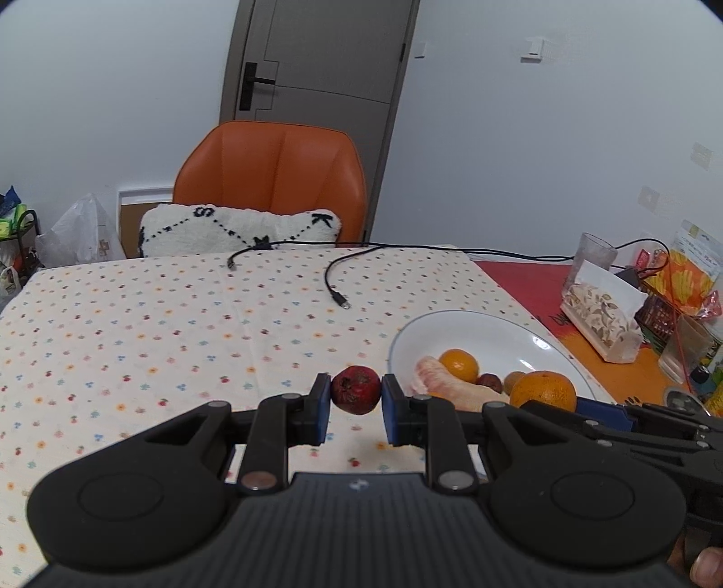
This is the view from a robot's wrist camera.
<question>How much distance separates the camera from the point at (297,448)?
[A] 7 centimeters
[B] 38 centimeters
[C] 13 centimeters
[D] 22 centimeters</question>
<answer>D</answer>
<question>Find the distance between the point at (212,258) and the camera.
[A] 28 centimeters
[B] 42 centimeters</question>
<answer>B</answer>
<question>Please tell me the depth of the point at (252,40) as seen from the camera.
[A] 167 centimeters
[B] 111 centimeters</question>
<answer>B</answer>
<question>Between the point at (85,263) and the point at (290,225), which is nearer the lens?
[A] the point at (85,263)
[B] the point at (290,225)</question>
<answer>B</answer>
<question>Does the point at (279,419) lie farther from the camera than the point at (368,302)?
[A] Yes
[B] No</question>
<answer>B</answer>
